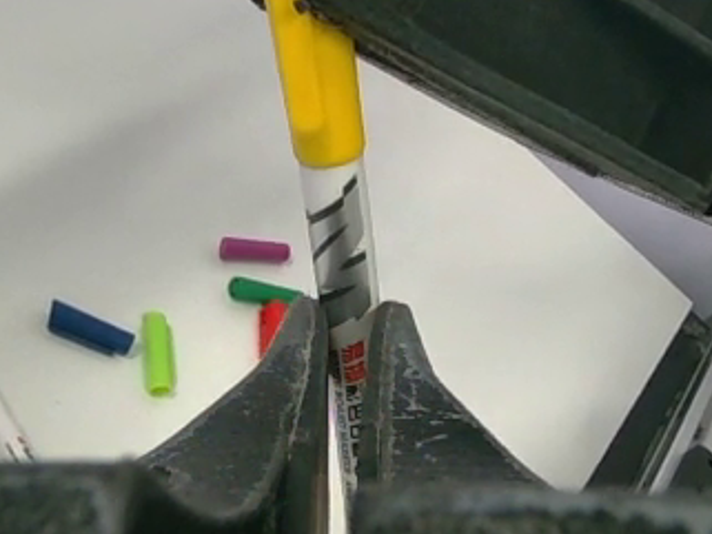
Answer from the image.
Is point (670, 235) located more distant from the camera compared to point (145, 439)?

Yes

So how far away from us is point (675, 368) in this picture?

Approx. 630 millimetres

Estimate the distance from the camera to point (311, 355).

Approx. 116 millimetres

depth from camera for point (690, 193)

Approx. 143 millimetres

